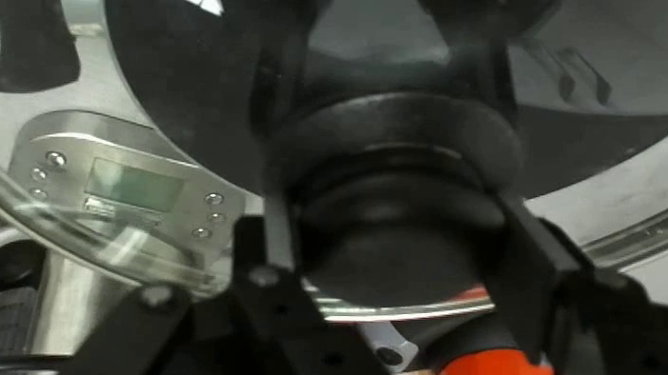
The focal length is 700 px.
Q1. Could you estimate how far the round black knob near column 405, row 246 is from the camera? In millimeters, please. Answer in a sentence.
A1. It's 154 mm away.

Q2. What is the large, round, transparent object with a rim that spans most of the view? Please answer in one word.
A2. Lid

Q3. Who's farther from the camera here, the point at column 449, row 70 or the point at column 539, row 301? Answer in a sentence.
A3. It's the point at column 449, row 70.

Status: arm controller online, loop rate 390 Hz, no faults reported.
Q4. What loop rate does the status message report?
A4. The reported loop rate is 390 Hz.

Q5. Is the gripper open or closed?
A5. Closed around an object

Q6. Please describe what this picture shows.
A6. A close-up view from a gripper shows its dark fingers around a round black knob on a glass lid, with a silver device bearing a small display and buttons to the left.

